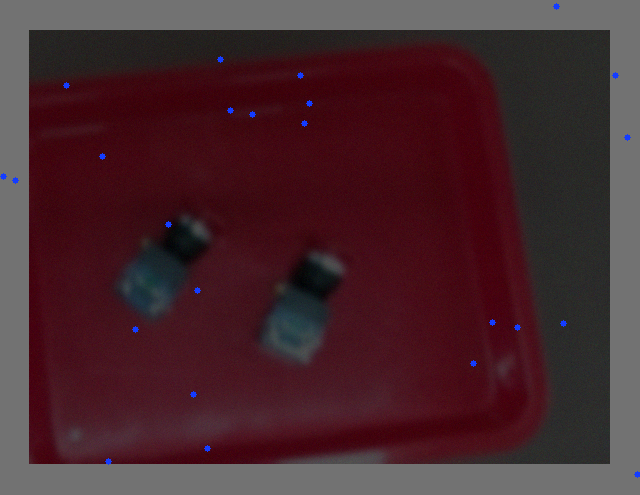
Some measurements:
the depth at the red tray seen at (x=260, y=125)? 56.7 cm or so.
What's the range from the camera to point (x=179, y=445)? Estimated at 52.6 cm.
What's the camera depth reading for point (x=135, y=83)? It's about 52.9 cm away.
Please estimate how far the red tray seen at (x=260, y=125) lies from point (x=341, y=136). About 5.5 cm apart.
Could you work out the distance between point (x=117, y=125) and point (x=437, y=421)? Close to 28.2 cm.
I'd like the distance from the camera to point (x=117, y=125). 55.0 cm, roughly.
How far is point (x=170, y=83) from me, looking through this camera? About 53.5 cm from the camera.
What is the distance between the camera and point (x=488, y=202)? About 56.1 cm.
